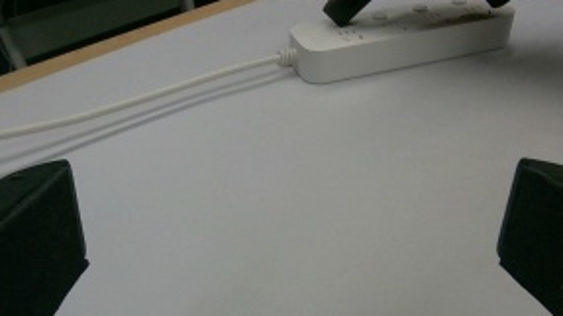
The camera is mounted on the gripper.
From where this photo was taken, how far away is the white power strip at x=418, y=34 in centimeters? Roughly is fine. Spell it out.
thirty-six centimetres
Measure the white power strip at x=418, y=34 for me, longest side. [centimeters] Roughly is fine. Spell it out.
twenty centimetres
